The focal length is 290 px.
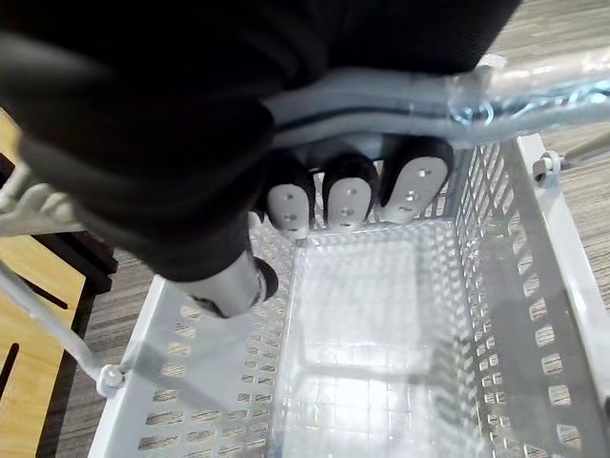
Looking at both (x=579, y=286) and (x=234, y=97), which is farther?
(x=579, y=286)

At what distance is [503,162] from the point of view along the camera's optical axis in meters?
0.18

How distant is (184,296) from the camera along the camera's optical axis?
0.21 m

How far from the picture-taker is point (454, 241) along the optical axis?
0.35 metres

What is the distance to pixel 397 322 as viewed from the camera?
34.3 centimetres

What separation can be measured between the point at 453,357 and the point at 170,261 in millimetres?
328

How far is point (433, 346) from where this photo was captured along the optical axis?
0.32 metres

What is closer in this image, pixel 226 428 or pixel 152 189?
pixel 152 189

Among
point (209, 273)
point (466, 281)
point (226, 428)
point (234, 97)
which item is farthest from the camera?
point (466, 281)

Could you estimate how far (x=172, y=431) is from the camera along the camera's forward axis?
0.627 feet

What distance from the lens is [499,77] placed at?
6.7cm

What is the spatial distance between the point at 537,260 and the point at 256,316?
240mm

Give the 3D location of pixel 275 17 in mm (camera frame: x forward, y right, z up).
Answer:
(48, -4, 37)

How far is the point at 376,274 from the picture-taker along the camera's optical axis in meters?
0.38

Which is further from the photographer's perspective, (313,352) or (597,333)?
(313,352)

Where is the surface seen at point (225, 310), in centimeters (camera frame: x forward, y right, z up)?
(10.4, -2.6, -2.5)

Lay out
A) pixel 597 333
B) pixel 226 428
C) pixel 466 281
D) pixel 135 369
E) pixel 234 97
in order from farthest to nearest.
pixel 466 281 > pixel 226 428 > pixel 135 369 > pixel 597 333 > pixel 234 97

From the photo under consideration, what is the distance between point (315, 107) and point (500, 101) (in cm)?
4.4

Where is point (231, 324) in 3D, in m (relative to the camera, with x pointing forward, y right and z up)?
(0.260, -0.060, -0.076)

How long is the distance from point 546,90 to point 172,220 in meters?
0.09

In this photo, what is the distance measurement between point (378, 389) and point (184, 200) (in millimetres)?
328

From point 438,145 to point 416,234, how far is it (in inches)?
12.81

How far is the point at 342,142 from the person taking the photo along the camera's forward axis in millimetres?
83
